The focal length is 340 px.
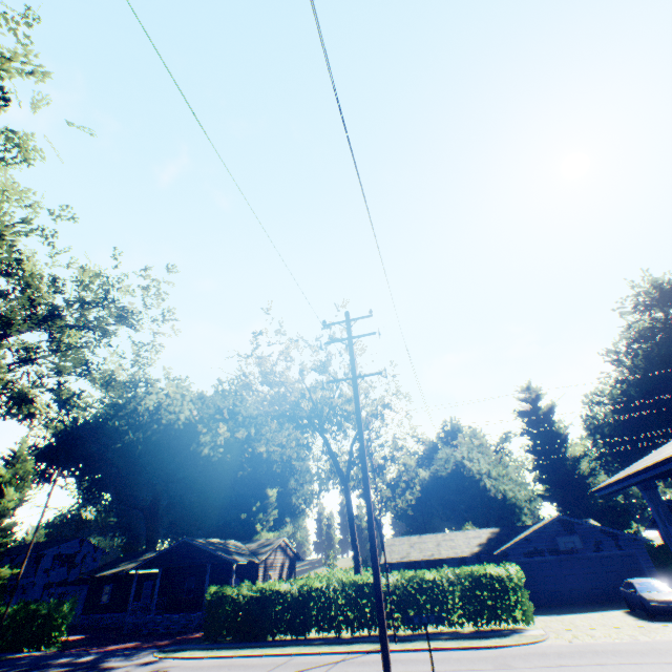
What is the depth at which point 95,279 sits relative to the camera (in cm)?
1540

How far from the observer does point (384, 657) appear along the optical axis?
313 inches

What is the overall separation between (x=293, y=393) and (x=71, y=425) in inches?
1854

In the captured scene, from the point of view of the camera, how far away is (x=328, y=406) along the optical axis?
3694 cm

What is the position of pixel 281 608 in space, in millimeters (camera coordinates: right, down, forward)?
(-3387, 17068, 21047)

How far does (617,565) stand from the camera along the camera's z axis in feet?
83.3

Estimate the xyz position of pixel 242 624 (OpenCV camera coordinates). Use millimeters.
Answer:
(-5878, 18027, 21016)

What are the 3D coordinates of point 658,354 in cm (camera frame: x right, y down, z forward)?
(3883, 221, 4041)

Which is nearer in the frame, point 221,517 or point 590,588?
point 590,588

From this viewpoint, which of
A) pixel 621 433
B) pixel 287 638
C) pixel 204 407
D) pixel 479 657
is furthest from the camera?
pixel 204 407

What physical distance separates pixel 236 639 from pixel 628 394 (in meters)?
48.1

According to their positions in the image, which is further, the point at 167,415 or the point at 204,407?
the point at 204,407

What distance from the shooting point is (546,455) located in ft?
149

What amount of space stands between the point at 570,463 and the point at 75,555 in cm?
7448

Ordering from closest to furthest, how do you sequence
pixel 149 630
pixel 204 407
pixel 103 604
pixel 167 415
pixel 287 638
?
pixel 287 638 → pixel 149 630 → pixel 103 604 → pixel 167 415 → pixel 204 407

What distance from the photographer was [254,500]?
57.8m

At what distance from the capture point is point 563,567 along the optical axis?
2609cm

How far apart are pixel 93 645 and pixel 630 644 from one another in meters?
33.1

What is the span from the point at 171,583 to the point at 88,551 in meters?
32.4

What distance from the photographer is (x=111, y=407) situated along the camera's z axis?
56.5m

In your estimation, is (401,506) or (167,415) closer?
(401,506)

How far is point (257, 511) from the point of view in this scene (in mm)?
56062

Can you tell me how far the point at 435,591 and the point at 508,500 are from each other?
3979 centimetres
